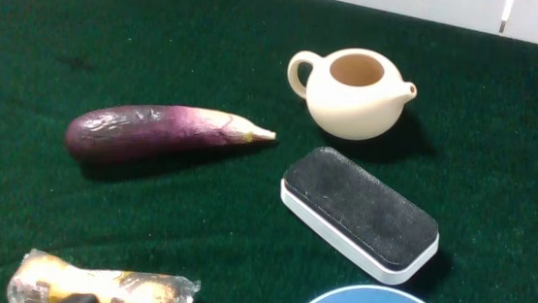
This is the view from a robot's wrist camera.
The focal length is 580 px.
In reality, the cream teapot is 94 mm wide.
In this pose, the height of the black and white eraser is 32 mm.
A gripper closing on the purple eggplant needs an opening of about 39 mm.
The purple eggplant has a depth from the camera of 487 mm.
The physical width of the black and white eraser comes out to 63 mm.
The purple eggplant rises 43 mm from the table.
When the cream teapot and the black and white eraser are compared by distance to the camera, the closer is the black and white eraser.
